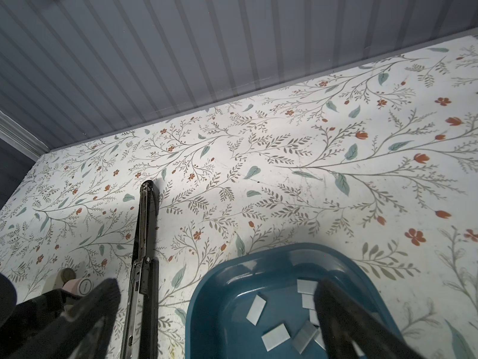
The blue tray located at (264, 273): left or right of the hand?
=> For alignment with the blue tray located at (264, 273), the direction of travel is right.
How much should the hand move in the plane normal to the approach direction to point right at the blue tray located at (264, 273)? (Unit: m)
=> The in-plane displacement from the gripper axis to the blue tray located at (264, 273) amounts to 0.055 m to the right and 0.108 m down.
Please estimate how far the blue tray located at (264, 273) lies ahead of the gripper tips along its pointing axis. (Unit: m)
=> Projected onto the approach axis, the distance from the fingertips to the blue tray located at (264, 273) comes to 0.093 m.
